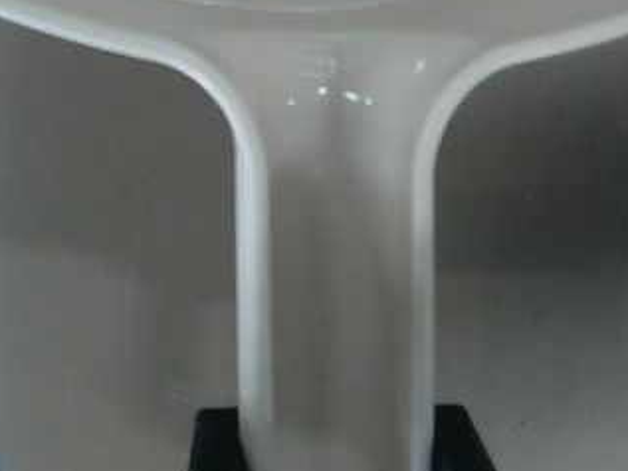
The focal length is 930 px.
> Say the depth of point 549,282.
(1) 22.9 centimeters
(2) 46.0 centimeters
(3) 92.4 centimeters
(1)
> From the camera, how far is point 236,426?
(1) 44.1 centimeters
(2) 14.6 centimeters
(3) 25.3 centimeters
(4) 76.7 centimeters
(2)
> Is the distance from the camera to point 365,149 greater than the distance to point 48,309?
(1) No
(2) Yes
(1)
> How far does point 549,282 sit from point 236,426?
(1) 5.8 centimeters
(2) 21.0 centimeters
(3) 11.0 centimeters
(4) 40.1 centimeters
(3)
> distance camera point 369,278
(1) 26.4 centimeters
(2) 15.4 centimeters
(2)
> How far is point 48,309 to point 256,432?
(1) 8.8 centimeters
(2) 5.0 centimeters
(1)
> Quick check: how far is point 296,264 from point 365,149?
(1) 4.8 centimeters
(2) 2.2 centimeters
(3) 10.4 centimeters
(2)
